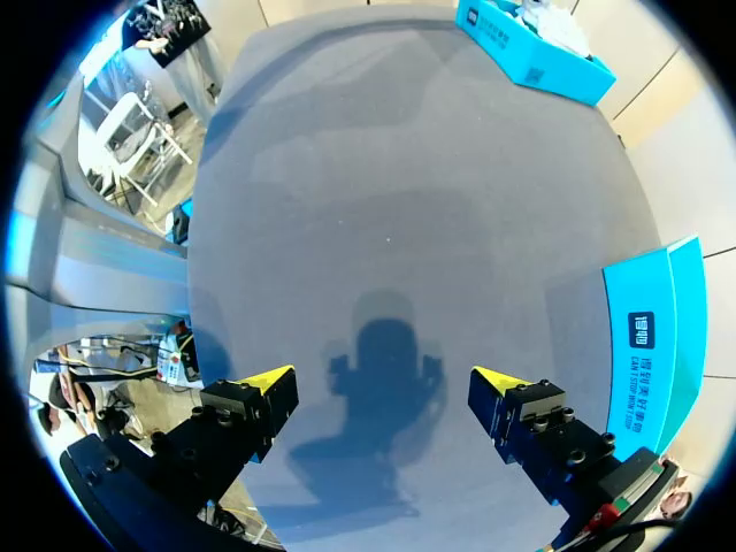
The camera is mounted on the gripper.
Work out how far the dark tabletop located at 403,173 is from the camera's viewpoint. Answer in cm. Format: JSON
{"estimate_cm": 29.5}

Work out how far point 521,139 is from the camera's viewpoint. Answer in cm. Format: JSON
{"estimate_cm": 30.4}

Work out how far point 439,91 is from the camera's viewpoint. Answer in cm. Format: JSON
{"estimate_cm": 31.7}

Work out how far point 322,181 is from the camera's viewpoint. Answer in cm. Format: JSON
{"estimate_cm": 29.5}

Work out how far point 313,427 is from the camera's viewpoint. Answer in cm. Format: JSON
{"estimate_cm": 25.7}

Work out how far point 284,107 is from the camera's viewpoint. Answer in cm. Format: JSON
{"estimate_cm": 31.7}

